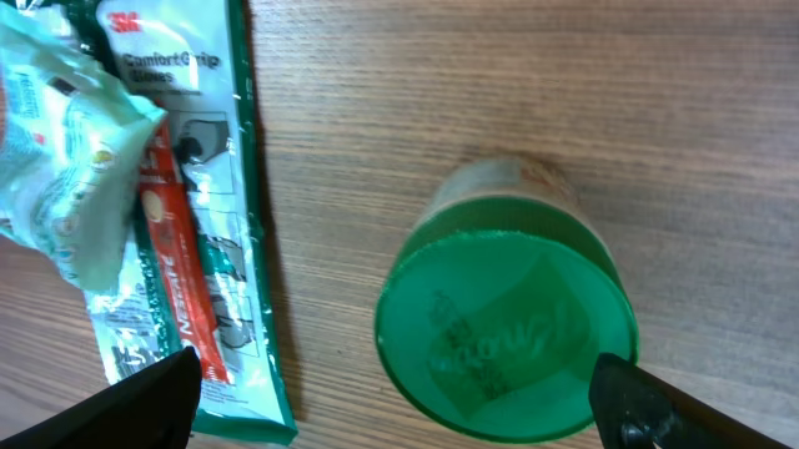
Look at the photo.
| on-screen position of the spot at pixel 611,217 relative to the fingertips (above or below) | above |
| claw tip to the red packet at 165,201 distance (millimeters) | 158 |
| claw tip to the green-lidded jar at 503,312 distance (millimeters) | 29 |
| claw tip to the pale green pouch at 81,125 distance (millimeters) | 157 |
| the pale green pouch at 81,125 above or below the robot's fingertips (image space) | above |
